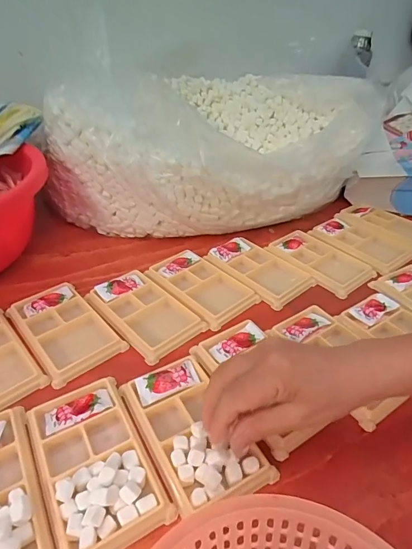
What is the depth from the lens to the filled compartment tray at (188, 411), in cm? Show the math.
Opposite edges: (173, 362), (238, 495)
True size parallel to the image plane ≈ 12.6 cm
Size in pixels = √((238 - 173)² + (495 - 362)²) = 148 px
Focal length ≈ 370 px
Distance = focal length × true size / size in pixels = 370 × 12.6 / 148 = 31.5 cm
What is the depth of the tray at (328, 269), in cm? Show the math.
Opposite edges: (267, 248), (376, 276)
True size parallel to the image plane ≈ 15.7 cm
Size in pixels = √((376 - 267)² + (276 - 248)²) = 113 px
Distance = focal length × true size / size in pixels = 370 × 15.7 / 113 = 51.4 cm
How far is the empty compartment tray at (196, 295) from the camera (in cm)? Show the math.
Opposite edges: (146, 273), (259, 301)
True size parallel to the image plane ≈ 14.9 cm
Size in pixels = √((259 - 146)² + (301 - 273)²) = 116 px
Distance = focal length × true size / size in pixels = 370 × 14.9 / 116 = 47.5 cm
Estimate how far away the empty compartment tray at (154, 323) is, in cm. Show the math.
Opposite edges: (113, 279), (180, 346)
True size parallel to the image plane ≈ 11.0 cm
Size in pixels = √((180 - 113)² + (346 - 279)²) = 95 px
Distance = focal length × true size / size in pixels = 370 × 11.0 / 95 = 42.8 cm
